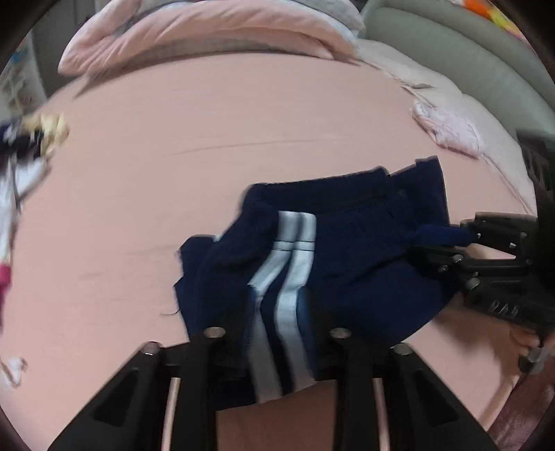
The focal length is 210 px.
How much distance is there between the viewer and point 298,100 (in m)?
0.228

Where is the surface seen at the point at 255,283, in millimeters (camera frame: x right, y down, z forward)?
(-10, 25, 112)

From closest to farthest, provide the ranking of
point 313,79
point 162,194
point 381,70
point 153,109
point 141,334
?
point 141,334 < point 162,194 < point 153,109 < point 313,79 < point 381,70

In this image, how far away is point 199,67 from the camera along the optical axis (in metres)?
0.296

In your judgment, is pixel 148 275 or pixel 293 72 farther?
pixel 293 72

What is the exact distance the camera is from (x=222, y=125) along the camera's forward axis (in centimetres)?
18.2

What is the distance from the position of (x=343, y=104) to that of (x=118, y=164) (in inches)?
10.97

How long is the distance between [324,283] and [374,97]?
1.158 ft

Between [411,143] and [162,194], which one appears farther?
[411,143]

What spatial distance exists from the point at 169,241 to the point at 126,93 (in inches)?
13.36

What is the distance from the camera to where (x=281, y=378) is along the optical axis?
88 millimetres

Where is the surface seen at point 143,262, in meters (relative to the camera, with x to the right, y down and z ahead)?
(-0.077, 0.015, 0.109)

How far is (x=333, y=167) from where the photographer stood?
16.4 centimetres

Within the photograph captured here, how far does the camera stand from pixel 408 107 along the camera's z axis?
0.990ft

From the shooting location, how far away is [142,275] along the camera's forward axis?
10.4 centimetres

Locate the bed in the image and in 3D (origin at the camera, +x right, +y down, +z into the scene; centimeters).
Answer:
(207, 146), at (-5.6, -7.7, 16.3)

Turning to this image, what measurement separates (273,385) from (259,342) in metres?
0.024

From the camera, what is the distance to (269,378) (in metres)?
0.087
